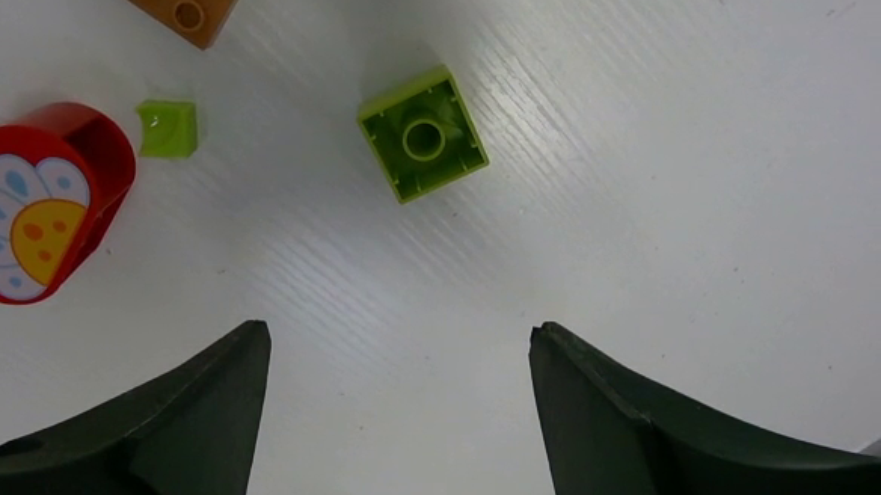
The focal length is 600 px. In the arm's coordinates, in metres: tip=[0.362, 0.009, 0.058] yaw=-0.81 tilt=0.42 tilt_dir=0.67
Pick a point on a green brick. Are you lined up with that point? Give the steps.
Green brick: at (420, 129)
Spot straight below the gripper: (391, 220)
Offset right in the image ≈ 0.010 m
Offset up in the image ≈ 0.038 m
Image right, in the arm's axes = (cos(yaw), sin(yaw)) = (cos(-0.81), sin(-0.81)) = (0.689, -0.724)
Image up, in the arm's axes = (-sin(yaw), cos(yaw)) = (0.724, 0.689)
Move = offset right · image right + offset up · image up = 0.010 · (0.689, -0.724) + 0.038 · (0.724, 0.689) = (0.034, 0.019) m
Target = tip + move = (0.362, 0.009) + (0.034, 0.019) = (0.396, 0.028) m
Length of the move = √(0.034² + 0.019²) = 0.039 m
Lined up (within 0.02 m)? 0.039 ≥ 0.02, so no
